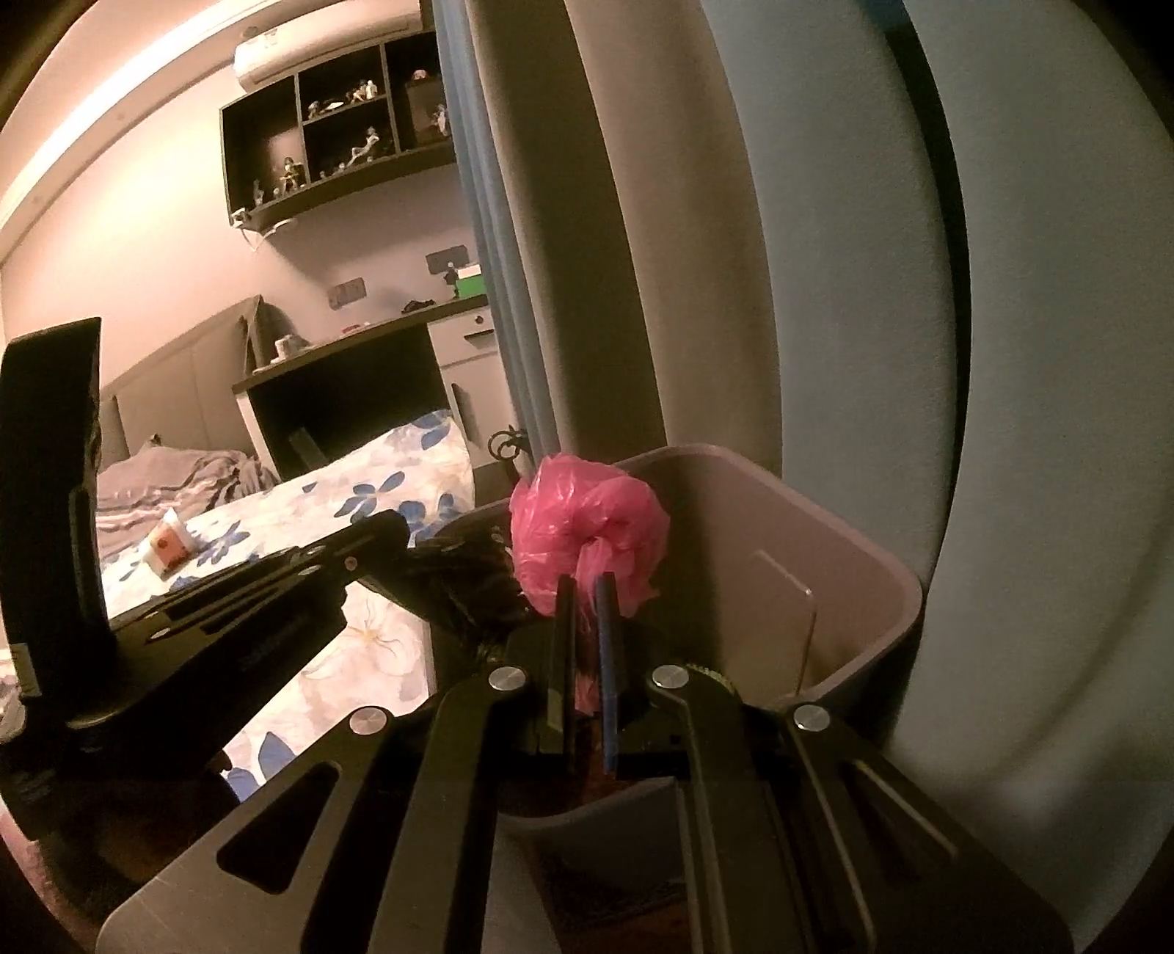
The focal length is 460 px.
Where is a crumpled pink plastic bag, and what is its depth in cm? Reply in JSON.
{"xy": [587, 533], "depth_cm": 15.0}
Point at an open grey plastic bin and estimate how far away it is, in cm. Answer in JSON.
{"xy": [844, 587], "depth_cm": 22.8}
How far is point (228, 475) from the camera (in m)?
1.245
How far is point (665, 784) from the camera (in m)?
0.129
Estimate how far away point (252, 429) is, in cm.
126.6
